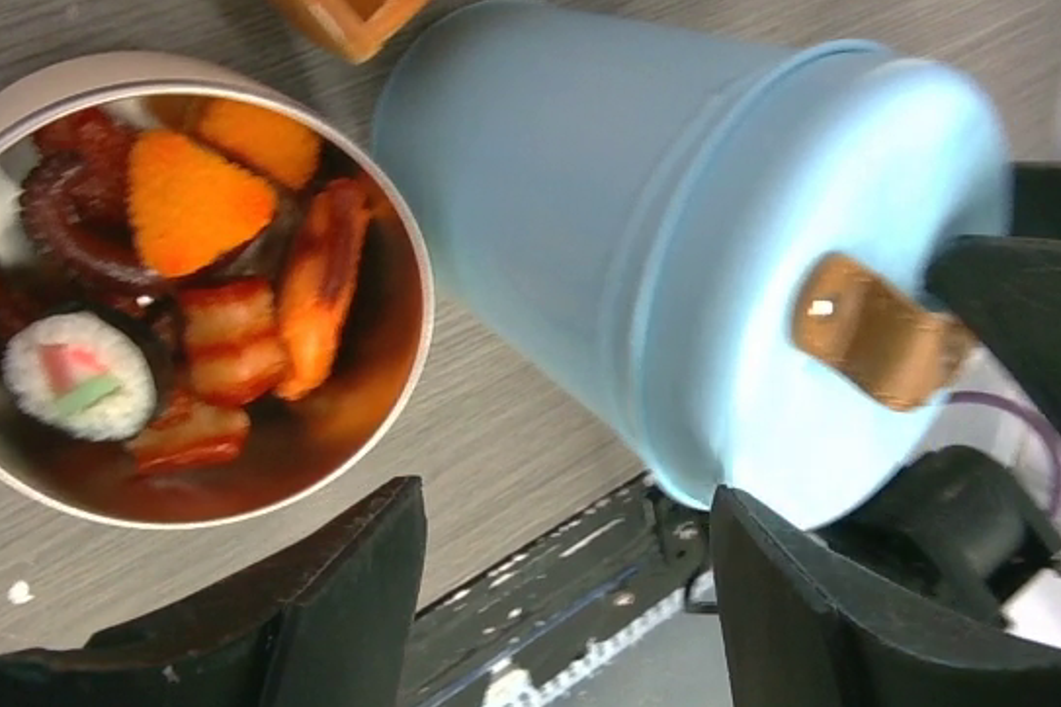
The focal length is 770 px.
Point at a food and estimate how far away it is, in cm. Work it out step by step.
Position in the image: (196, 206)
Edge pixels: (155, 268), (217, 155)
Size in the image = sqrt((217 - 155)**2 + (268 - 155)**2) = 129 px
Physical size ~ 3.2 cm
Distance = focal length * physical size / size in the image = 770 * 3.2 / 129 = 19.1 cm
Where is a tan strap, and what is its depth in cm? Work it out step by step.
Position in the image: (899, 348)
Edge pixels: (852, 379), (900, 294)
Size in the image = sqrt((900 - 852)**2 + (379 - 294)**2) = 98 px
Physical size ~ 1.8 cm
Distance = focal length * physical size / size in the image = 770 * 1.8 / 98 = 14.1 cm
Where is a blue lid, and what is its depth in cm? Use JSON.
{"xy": [870, 157], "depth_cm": 14.0}
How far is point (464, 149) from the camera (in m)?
0.206
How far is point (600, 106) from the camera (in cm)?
17.4
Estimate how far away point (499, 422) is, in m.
0.339
